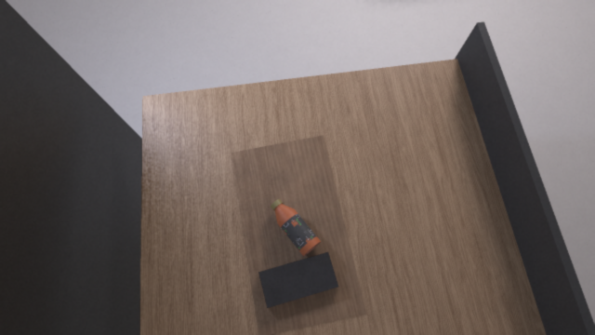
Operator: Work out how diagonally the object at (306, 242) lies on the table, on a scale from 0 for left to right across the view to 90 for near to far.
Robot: around 51 degrees
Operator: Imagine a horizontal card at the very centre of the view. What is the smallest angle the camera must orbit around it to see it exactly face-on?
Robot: around 20 degrees
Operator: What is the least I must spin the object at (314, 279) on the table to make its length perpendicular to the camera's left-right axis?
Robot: around 77 degrees
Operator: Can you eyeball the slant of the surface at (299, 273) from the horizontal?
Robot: around 0 degrees
